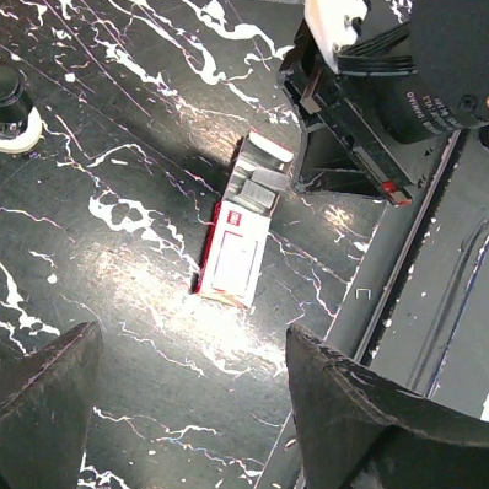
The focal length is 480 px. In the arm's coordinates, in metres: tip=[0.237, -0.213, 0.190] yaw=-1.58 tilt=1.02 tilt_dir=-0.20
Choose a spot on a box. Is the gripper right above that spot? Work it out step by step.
Box: at (259, 178)
Spot straight below the gripper: (113, 334)
Gap right in the picture ≈ 0.101 m
Gap up in the picture ≈ 0.114 m
Picture right, in the arm's axes = (cos(yaw), sin(yaw)) = (cos(-1.58), sin(-1.58)) = (-0.009, -1.000)
Picture up, in the arm's axes = (-sin(yaw), cos(yaw)) = (1.000, -0.009)
Move = gap right × picture right + gap up × picture up = 0.101 × (-0.009, -1.000) + 0.114 × (1.000, -0.009) = (0.113, -0.102) m
New position = tip + move = (0.237, -0.213) + (0.113, -0.102) = (0.350, -0.315) m
Length of the move = √(0.113² + (-0.102)²) = 0.152 m
Lined up (within 0.02 m)? 0.152 ≥ 0.02, so no
